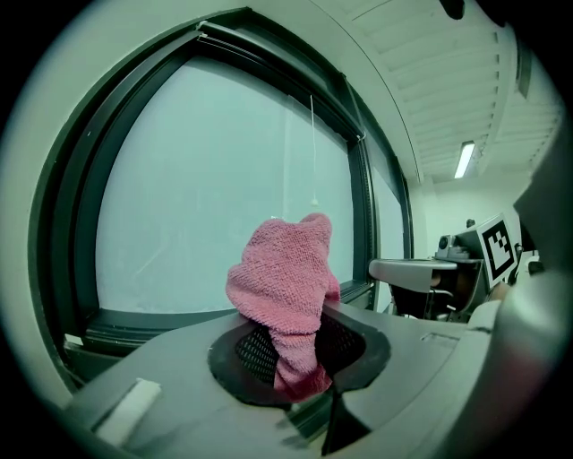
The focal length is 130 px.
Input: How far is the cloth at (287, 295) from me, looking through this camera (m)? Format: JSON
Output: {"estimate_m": 0.069}
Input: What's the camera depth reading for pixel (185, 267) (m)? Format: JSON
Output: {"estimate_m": 0.211}
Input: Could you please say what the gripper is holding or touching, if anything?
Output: A pink cloth
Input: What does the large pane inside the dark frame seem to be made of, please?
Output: It seems to be made of glass.
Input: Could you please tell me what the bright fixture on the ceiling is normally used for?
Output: Lighting the room
